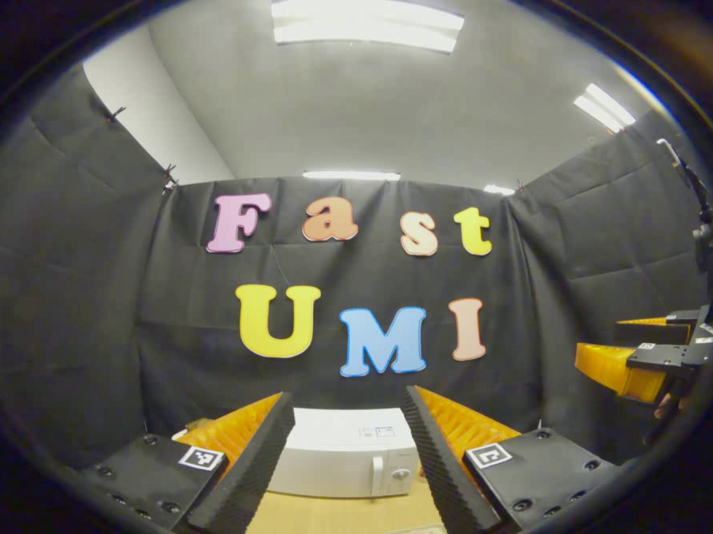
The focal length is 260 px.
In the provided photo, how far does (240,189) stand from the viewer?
1214 millimetres

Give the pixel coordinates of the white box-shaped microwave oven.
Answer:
[346,462]

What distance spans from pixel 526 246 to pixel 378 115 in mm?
2187

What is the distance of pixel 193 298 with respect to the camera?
944 mm

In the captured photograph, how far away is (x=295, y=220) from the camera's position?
118.0 cm

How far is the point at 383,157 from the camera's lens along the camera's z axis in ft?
9.960

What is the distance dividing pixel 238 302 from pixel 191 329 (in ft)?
0.852

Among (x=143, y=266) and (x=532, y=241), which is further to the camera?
(x=532, y=241)

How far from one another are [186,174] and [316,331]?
2419 millimetres

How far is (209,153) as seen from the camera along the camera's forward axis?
2466 mm

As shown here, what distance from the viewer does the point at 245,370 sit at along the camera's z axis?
0.899 metres

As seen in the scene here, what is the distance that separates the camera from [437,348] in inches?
41.47

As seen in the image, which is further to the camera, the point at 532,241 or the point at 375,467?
the point at 532,241

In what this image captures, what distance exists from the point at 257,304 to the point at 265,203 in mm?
577

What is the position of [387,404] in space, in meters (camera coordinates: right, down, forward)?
(0.142, 0.675, 0.948)

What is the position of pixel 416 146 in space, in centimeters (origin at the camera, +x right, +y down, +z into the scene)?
(75.3, -170.4, 278.2)

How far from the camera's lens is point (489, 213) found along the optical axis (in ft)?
4.323

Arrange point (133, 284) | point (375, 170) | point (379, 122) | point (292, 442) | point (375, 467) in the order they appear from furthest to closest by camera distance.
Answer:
point (375, 170), point (379, 122), point (133, 284), point (292, 442), point (375, 467)
